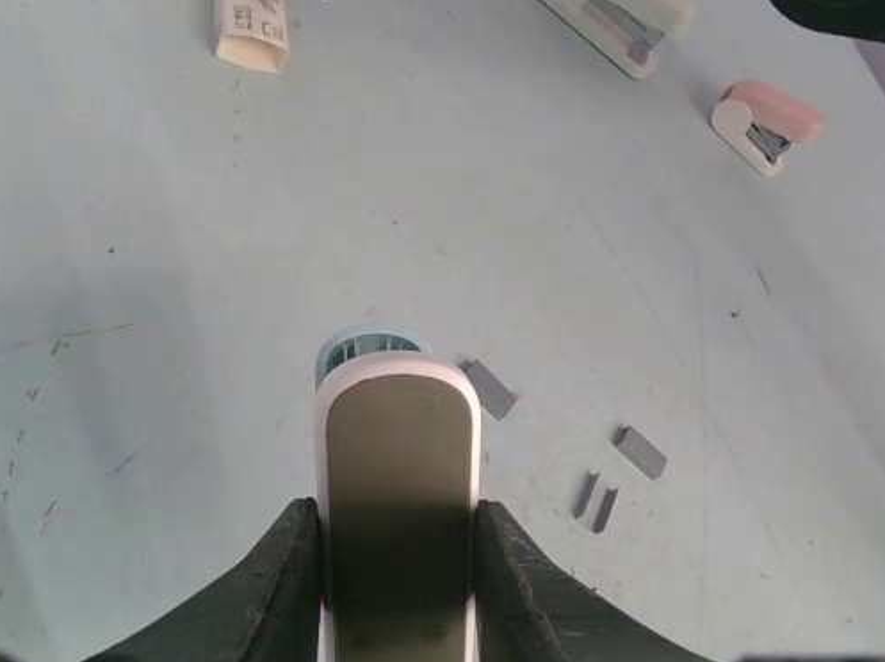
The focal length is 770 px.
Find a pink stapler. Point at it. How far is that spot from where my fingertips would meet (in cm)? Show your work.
Where the fingertips would meet: pixel (400, 517), depth ~ 14.9 cm
Pink stapler: pixel (763, 120), depth ~ 50.5 cm
Forward = object depth - fingertip depth = 50.5 - 14.9 = 35.6 cm
Right of the fingertips ~ 23.7 cm
Down from the fingertips ~ -22.1 cm
Total distance = sqrt(forward**2 + right**2 + down**2) = sqrt(35.6**2 + 23.7**2 + (-22.1)**2) = 48.1 cm
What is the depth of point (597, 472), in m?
0.362
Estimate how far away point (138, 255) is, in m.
0.293
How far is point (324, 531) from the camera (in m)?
0.134
